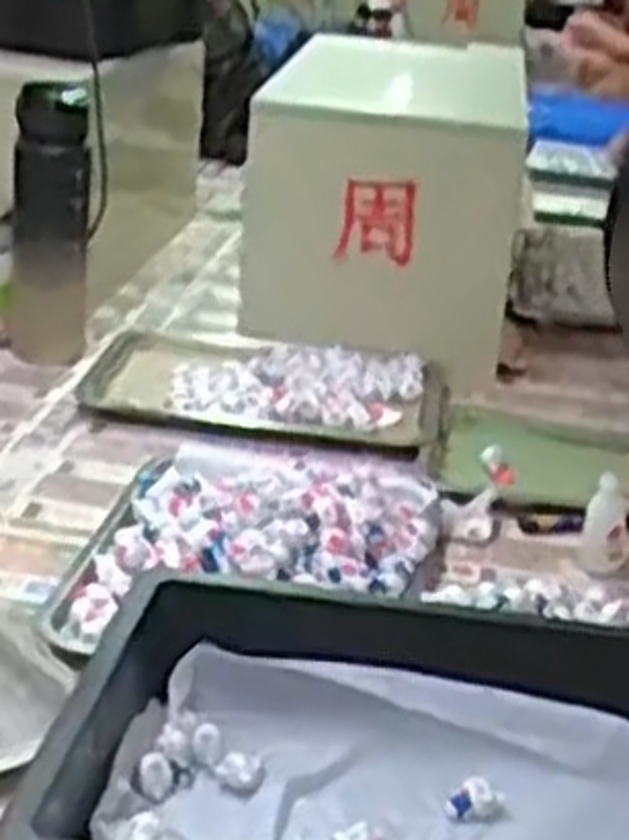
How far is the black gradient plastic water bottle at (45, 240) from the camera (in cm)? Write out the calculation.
Opposite edges: (53, 80), (45, 365)
Real size ≈ 28.7 cm
Size in pixels = √((53 - 45)² + (365 - 80)²) = 285 px
Focal length ≈ 1530 px
Distance = focal length × real size / size in pixels = 1530 × 28.7 / 285 = 154.1 cm
